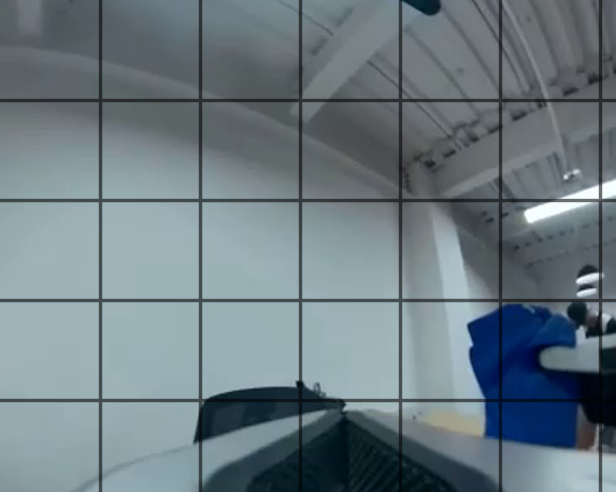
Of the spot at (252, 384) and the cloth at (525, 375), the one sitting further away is the spot at (252, 384).
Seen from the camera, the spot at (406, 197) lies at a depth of 6.7 ft.
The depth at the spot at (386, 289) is 5.3 ft.
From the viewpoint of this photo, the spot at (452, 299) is 5.4 ft away.
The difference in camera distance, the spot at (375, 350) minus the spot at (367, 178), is -1.6 ft.
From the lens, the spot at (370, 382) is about 4.2 ft away.
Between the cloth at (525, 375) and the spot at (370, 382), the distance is 4.2 ft.
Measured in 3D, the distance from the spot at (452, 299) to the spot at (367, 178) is 3.6 ft.
